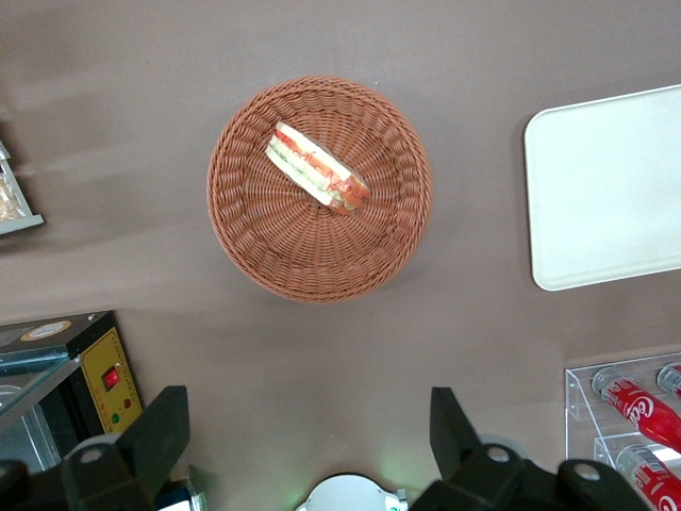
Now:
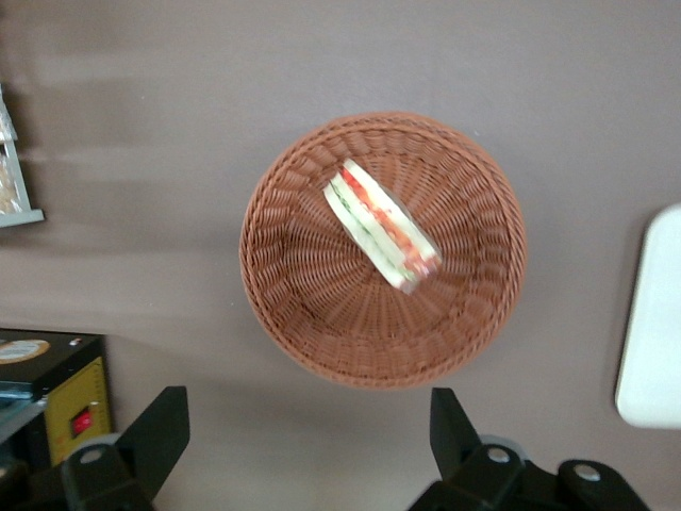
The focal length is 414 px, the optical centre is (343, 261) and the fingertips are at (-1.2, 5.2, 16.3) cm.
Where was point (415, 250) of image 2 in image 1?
[336, 175]
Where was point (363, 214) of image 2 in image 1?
[296, 159]
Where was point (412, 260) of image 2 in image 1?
[335, 183]
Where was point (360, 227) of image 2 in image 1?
[295, 170]
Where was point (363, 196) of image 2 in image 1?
[293, 146]
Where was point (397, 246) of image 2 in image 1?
[323, 175]
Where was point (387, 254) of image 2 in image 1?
[317, 183]
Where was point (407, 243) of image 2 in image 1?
[329, 171]
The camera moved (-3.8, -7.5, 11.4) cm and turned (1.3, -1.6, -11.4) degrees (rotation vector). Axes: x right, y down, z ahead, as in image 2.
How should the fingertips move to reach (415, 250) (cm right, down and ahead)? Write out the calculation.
In image 1: (336, 175)
Lens distortion: small
Without the rotation = (336, 175) rotated by (-1.3, 1.6, 11.4) degrees = (364, 186)
Shift in y = 186 - 250 = -64 px
Pixels from centre = 186 - 261 = -75 px
Depth = (focal length * move down - pixels from centre * move ahead) / shift = (414 * (-7.5) - (-75) * 11.4) / (-64) = (-3105 - (-855)) / (-64) = -2250 / (-64) = 35.2 cm
Right of the camera = (x - centre x) * depth / focal length = (415 - 343) * 35.2 / 414 = 6.1 cm
Down from the camera = (y - centre y) * depth / focal length = (250 - 261) * 35.2 / 414 = -0.9 cm
Offset = (right, down, depth) - fingertips = (6.1, -0.9, 35.2) - (-1.2, 5.2, 16.3) = (7.3, -6.1, 18.9) cm
Is that point where the fingertips would close? no
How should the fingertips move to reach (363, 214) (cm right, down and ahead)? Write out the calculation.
In image 1: (296, 159)
Lens distortion: small
Without the rotation = (296, 159) rotated by (-1.3, 1.6, 11.4) degrees = (328, 163)
Shift in y = 163 - 214 = -51 px
Pixels from centre = 163 - 261 = -98 px
Depth = (focal length * move down - pixels from centre * move ahead) / shift = (414 * (-7.5) - (-98) * 11.4) / (-51) = (-3105 - (-1117.2)) / (-51) = -1987.8 / (-51) = 39.0 cm
Right of the camera = (x - centre x) * depth / focal length = (363 - 343) * 39.0 / 414 = 1.9 cm
Down from the camera = (y - centre y) * depth / focal length = (214 - 261) * 39.0 / 414 = -4.4 cm
Offset = (right, down, depth) - fingertips = (1.9, -4.4, 39.0) - (-1.2, 5.2, 16.3) = (3.1, -9.6, 22.7) cm
Is that point where the fingertips would close? no
